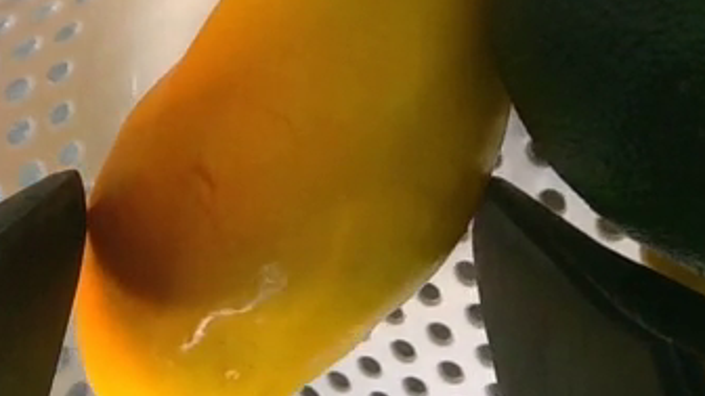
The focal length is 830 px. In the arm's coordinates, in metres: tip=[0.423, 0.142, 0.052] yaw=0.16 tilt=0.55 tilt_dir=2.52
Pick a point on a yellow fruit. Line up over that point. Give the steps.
Yellow fruit: at (294, 177)
Going straight down, the gripper lands at: (274, 196)
Error right in the picture ≈ 0.014 m
Error up in the picture ≈ 0.022 m
Picture right, in the arm's axes = (cos(yaw), sin(yaw)) = (cos(0.16), sin(0.16)) = (0.987, 0.159)
Picture up, in the arm's axes = (-sin(yaw), cos(yaw)) = (-0.159, 0.987)
Move = error right × picture right + error up × picture up = 0.014 × (0.987, 0.159) + 0.022 × (-0.159, 0.987) = (0.010, 0.024) m
New position = tip + move = (0.423, 0.142) + (0.010, 0.024) = (0.433, 0.166) m
Distance to move = √(0.010² + 0.024²) = 0.026 m
Lined up before moving (within 0.02 m)? 0.026 ≥ 0.02, so no
